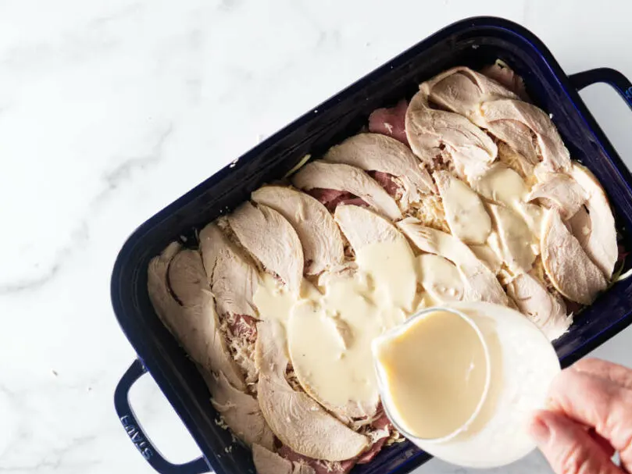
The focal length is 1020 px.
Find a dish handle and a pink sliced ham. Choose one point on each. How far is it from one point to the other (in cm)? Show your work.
Dish handle: at (142, 436), depth ≈ 64.3 cm
Pink sliced ham: at (320, 465), depth ≈ 67.8 cm
Difference in the image plane ≈ 11.2 cm
Depth difference = 67.8 - 64.3 = 3.5 cm
Total distance = √(difference in the image plane² + depth difference²) = √(11.2² + 3.5²) = 11.7 cm
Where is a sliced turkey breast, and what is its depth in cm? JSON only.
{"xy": [191, 309], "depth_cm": 67.4}
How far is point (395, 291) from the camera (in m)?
0.673
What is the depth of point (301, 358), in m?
0.673
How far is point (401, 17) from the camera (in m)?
0.718
